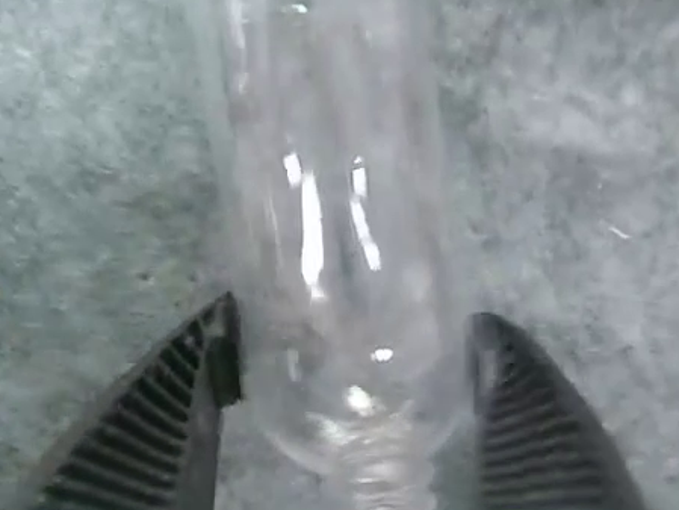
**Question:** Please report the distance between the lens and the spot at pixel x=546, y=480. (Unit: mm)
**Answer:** Somewhere near 97mm.

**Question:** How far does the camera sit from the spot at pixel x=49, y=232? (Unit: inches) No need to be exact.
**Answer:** It's about 6in away.

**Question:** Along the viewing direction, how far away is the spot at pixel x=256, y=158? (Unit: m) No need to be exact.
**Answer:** It's about 0.15m away.

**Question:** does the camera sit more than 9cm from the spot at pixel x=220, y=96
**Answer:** Yes

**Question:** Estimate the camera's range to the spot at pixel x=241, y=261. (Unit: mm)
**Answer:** Its depth is about 149mm.

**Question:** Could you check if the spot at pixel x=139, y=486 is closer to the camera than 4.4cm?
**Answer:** No

